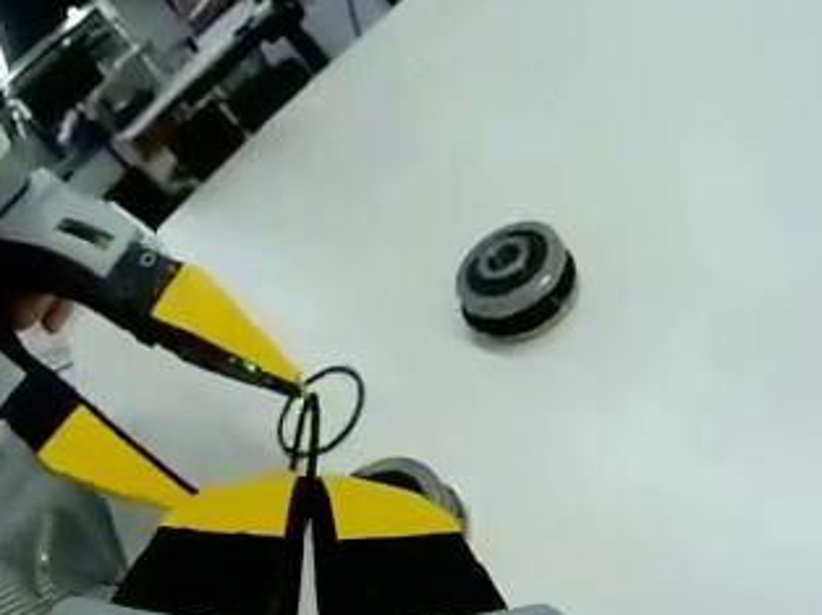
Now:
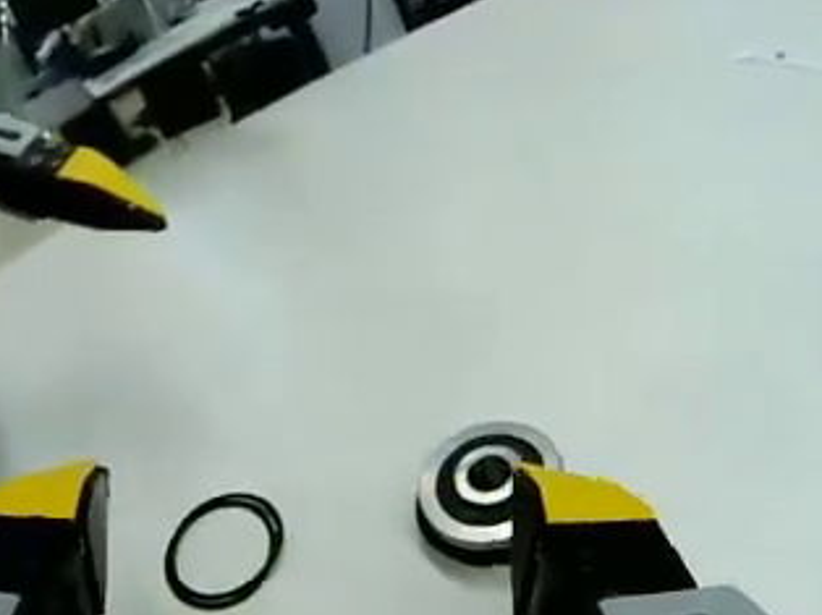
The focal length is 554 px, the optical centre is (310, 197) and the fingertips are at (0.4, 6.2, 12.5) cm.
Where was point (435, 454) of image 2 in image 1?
[465, 262]
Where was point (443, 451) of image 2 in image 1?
[470, 259]
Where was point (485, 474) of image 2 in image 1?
[502, 257]
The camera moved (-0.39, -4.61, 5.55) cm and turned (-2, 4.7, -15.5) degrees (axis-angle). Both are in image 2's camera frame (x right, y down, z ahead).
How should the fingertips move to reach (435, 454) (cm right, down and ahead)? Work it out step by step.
Match in image 1: (465, 262)
Lens distortion: too large to triangulate
Depth by eye ≈ 14.8 cm
Right of the camera ≈ 3.7 cm
Down from the camera ≈ 7.6 cm
From the fingertips = (right, down, depth) − fingertips = (3.7, 7.6, 14.8) − (0.4, 6.2, 12.5) = (3.3, 1.4, 2.3) cm
Would the fingertips close on that exact spot? no
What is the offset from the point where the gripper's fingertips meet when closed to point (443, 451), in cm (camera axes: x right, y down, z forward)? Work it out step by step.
Match in image 1: (470, 259)
Lens distortion: too large to triangulate
Depth by eye ≈ 14.8 cm
Right of the camera ≈ 3.9 cm
Down from the camera ≈ 7.5 cm
From the fingertips = (right, down, depth) − fingertips = (3.9, 7.5, 14.8) − (0.4, 6.2, 12.5) = (3.5, 1.3, 2.3) cm
Would the fingertips close on that exact spot? no
